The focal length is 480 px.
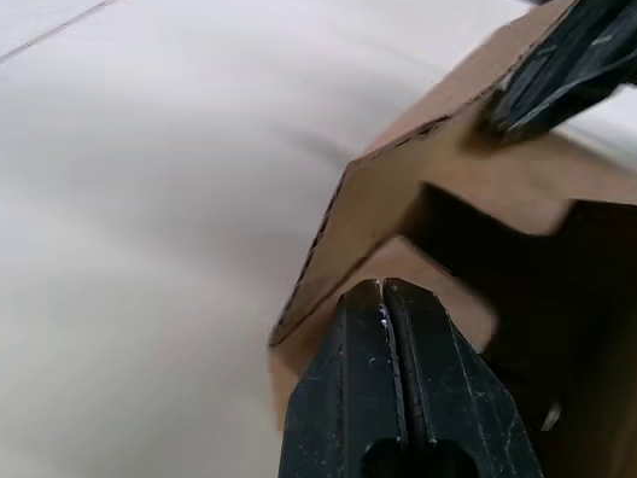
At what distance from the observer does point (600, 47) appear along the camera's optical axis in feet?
0.352

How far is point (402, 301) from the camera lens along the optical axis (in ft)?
0.253

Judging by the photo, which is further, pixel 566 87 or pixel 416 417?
pixel 566 87

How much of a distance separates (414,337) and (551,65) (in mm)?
77

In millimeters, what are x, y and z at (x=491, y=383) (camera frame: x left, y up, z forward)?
(-24, -20, 64)

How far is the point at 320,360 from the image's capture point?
2.82 inches

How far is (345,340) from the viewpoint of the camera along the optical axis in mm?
70

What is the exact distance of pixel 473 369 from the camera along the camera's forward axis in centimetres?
6.6

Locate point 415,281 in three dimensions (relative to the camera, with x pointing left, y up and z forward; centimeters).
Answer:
(-2.1, -1.0, 10.4)

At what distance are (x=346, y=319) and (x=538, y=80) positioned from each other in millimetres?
74

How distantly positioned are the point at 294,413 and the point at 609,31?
10.9 cm

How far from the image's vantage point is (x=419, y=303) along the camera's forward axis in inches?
3.03

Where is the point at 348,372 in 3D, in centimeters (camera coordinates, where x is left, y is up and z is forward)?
(-0.4, -1.8, 6.4)

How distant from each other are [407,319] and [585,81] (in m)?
0.079

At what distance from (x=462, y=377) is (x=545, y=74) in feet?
0.256

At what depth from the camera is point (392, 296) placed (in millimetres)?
80

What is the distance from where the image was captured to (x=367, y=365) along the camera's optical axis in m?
0.065

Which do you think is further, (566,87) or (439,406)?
(566,87)

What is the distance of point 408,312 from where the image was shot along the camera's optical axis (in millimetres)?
74

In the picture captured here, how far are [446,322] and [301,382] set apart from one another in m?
0.024
